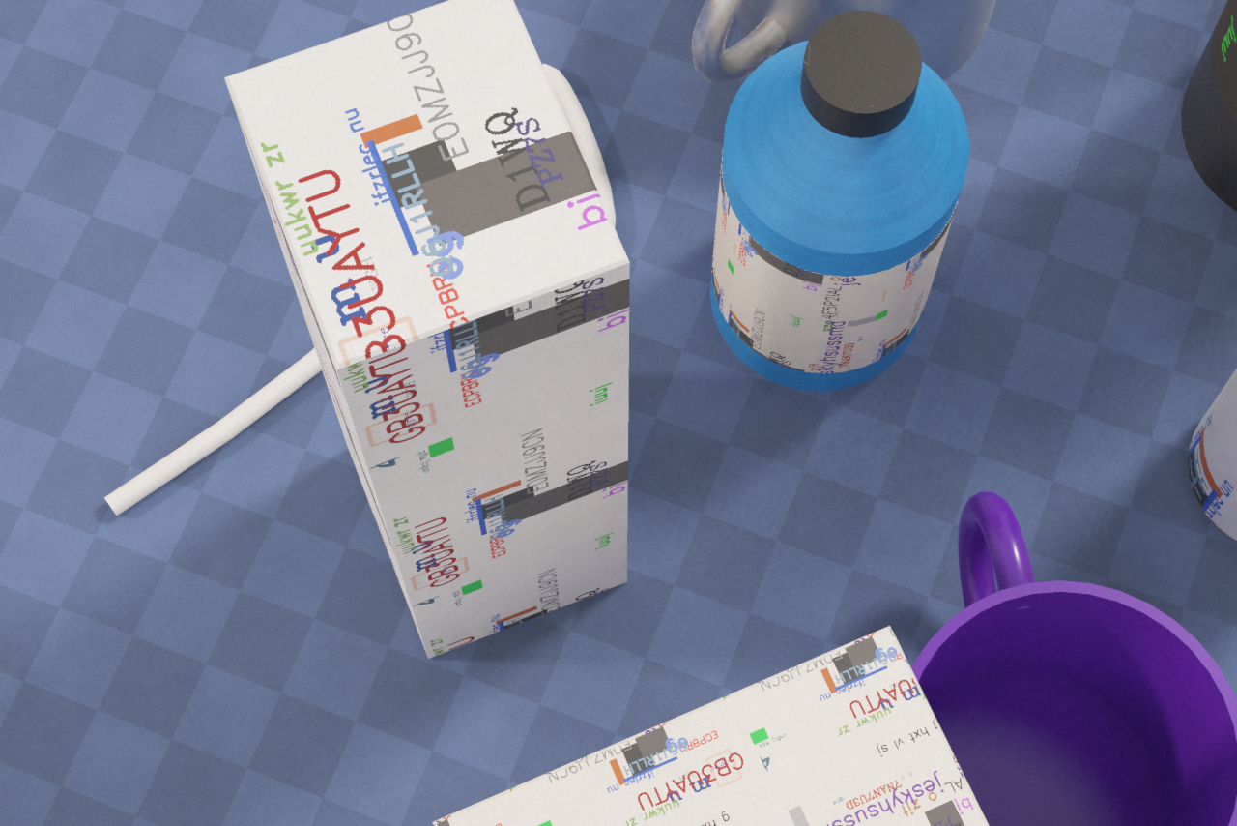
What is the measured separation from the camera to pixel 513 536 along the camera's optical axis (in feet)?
1.905

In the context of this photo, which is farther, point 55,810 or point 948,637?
point 55,810

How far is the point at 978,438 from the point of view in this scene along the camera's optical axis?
678 millimetres

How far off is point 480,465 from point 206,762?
0.173m

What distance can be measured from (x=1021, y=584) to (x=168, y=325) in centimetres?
28.0

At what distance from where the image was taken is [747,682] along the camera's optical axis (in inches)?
25.63

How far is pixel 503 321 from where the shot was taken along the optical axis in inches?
17.82

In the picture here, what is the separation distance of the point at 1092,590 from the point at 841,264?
109 mm

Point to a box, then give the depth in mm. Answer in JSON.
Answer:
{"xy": [456, 307], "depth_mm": 446}

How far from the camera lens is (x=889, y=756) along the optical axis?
474 millimetres

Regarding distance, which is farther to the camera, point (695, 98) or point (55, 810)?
point (695, 98)

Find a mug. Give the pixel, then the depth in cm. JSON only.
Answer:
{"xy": [1075, 696], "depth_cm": 64.5}

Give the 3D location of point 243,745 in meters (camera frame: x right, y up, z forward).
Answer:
(-0.110, -0.097, 0.644)

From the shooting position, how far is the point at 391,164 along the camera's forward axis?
0.458 meters

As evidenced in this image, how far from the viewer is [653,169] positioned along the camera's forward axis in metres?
0.712

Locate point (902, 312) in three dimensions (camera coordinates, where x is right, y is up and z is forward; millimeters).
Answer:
(83, 29, 645)

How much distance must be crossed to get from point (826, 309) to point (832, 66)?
0.286 feet

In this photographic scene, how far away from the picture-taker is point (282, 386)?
678 mm

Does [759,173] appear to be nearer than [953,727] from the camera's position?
Yes
